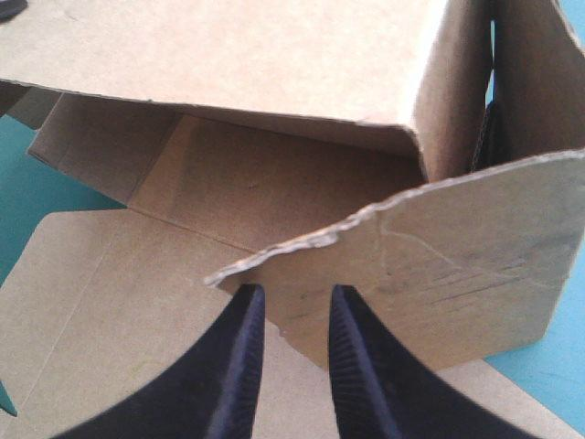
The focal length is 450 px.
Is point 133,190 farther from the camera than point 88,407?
yes
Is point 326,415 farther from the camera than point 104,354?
no
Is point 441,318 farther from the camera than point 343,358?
yes
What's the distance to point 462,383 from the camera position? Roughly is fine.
about 25 centimeters
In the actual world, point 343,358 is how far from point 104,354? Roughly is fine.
about 30 centimeters
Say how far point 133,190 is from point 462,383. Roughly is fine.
about 30 centimeters
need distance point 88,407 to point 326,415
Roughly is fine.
about 18 centimeters
